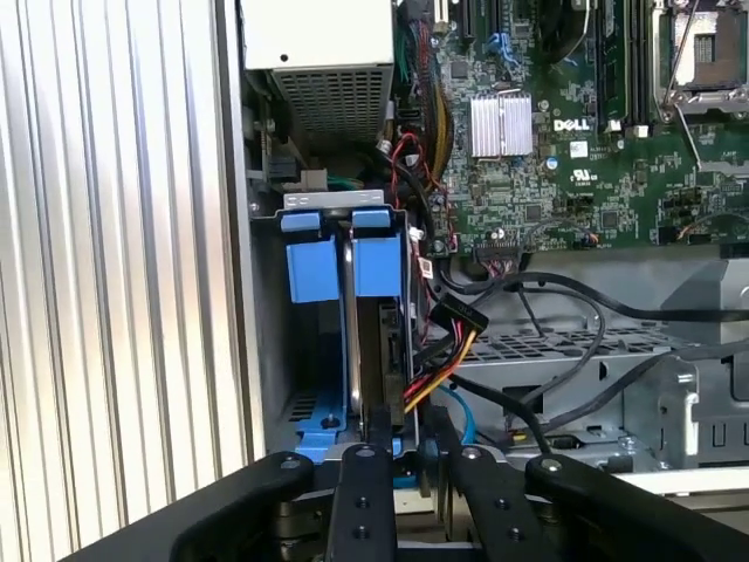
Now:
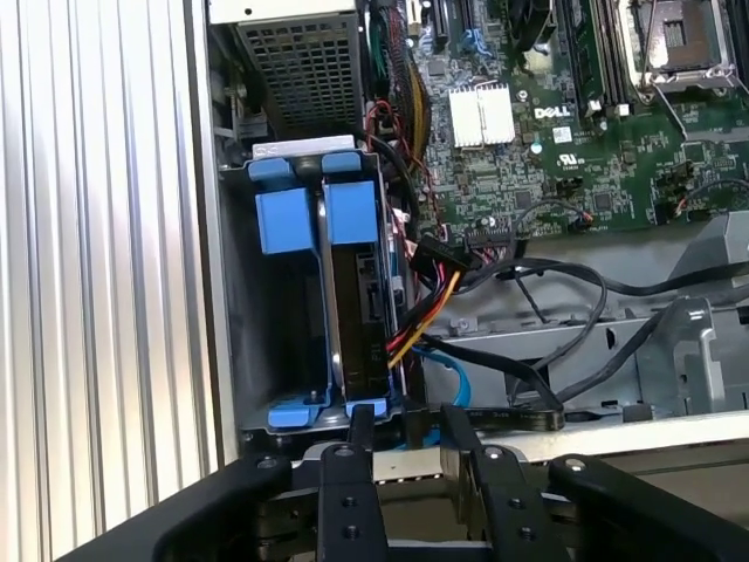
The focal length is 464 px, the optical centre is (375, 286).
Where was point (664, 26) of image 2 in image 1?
[695, 39]
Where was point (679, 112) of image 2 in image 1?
[696, 134]
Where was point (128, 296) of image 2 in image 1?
[141, 283]
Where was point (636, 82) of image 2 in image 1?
[658, 99]
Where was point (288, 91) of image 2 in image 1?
[313, 110]
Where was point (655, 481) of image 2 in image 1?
hidden
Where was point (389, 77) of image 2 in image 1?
[411, 83]
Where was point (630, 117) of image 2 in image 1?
[647, 138]
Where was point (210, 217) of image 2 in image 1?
[244, 270]
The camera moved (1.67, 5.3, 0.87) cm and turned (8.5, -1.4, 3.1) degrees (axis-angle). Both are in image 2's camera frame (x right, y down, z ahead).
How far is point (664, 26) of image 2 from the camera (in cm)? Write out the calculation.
In image 1: (695, 39)
Lens distortion: small
Corrected for the turn = (695, 39) rotated by (-8.5, 1.4, -3.1) degrees = (678, 102)
Shift in y = 102 - 26 = 76 px
Pixels from centre = 102 - 286 = -184 px
Depth = (focal length * move down - pixels from centre * move ahead) / shift = (464 * 5.3 - (-184) * 0.87) / 76 = (2459.2 - (-160.08)) / 76 = 2619.28 / 76 = 34.5 cm
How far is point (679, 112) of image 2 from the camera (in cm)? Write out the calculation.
In image 1: (696, 134)
Lens distortion: small
Corrected for the turn = (696, 134) rotated by (-8.5, 1.4, -3.1) degrees = (693, 189)
Shift in y = 189 - 112 = 77 px
Pixels from centre = 189 - 286 = -97 px
Depth = (focal length * move down - pixels from centre * move ahead) / shift = (464 * 5.3 - (-97) * 0.87) / 77 = (2459.2 - (-84.39)) / 77 = 2543.59 / 77 = 33.0 cm
